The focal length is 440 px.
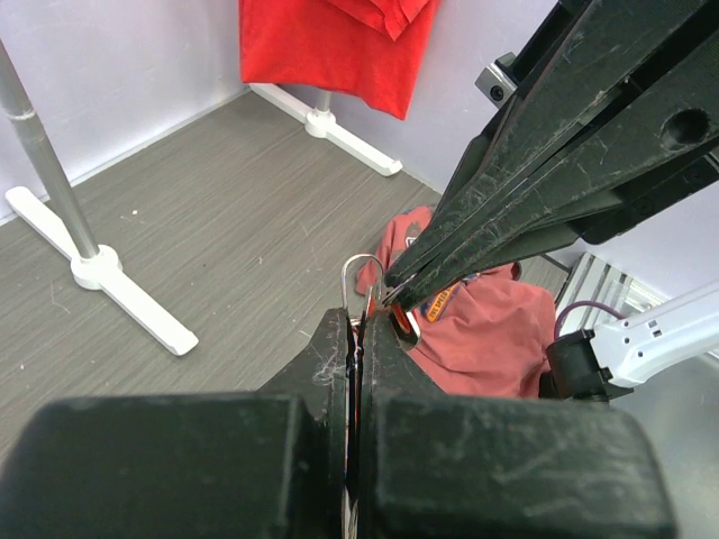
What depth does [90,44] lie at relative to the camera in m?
0.605

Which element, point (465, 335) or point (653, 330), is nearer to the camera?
point (653, 330)

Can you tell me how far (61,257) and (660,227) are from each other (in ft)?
2.900

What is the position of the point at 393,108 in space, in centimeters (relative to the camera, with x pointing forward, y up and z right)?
(74.5, 27.7, 5.7)

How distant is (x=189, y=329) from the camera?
1.896ft

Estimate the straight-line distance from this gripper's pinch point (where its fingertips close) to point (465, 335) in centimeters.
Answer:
46.0

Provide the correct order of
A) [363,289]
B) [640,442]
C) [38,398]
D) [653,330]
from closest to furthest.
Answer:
[640,442]
[653,330]
[38,398]
[363,289]

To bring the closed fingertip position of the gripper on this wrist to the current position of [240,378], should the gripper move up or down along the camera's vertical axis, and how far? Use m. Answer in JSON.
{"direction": "down", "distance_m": 0.118}

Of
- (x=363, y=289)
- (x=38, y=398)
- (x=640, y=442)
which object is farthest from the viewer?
(x=363, y=289)

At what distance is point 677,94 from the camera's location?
0.311ft

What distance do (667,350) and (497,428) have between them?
496 millimetres

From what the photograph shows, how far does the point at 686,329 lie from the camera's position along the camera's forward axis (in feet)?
1.370

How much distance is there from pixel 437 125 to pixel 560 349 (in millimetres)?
459

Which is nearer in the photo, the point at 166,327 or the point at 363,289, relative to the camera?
the point at 166,327

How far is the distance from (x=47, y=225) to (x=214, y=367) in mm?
318

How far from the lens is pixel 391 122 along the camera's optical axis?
83.6 cm

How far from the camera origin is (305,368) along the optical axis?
0.306 feet

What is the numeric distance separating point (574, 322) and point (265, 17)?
0.659m

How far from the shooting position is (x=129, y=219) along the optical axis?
662 millimetres

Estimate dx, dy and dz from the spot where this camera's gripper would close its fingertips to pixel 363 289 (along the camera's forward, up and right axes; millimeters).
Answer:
(493, -9, 7)

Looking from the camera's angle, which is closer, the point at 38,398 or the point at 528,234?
the point at 528,234

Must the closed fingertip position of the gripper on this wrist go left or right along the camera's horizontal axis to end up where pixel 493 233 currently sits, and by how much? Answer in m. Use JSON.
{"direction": "right", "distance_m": 0.037}

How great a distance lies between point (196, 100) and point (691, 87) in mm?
864

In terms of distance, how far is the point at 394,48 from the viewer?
2.187ft

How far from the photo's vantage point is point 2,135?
22.81 inches

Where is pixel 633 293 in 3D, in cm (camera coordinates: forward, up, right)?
(73.3, -3.8, 46.0)

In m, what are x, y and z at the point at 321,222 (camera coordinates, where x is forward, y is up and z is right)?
(0.720, 0.079, -0.062)
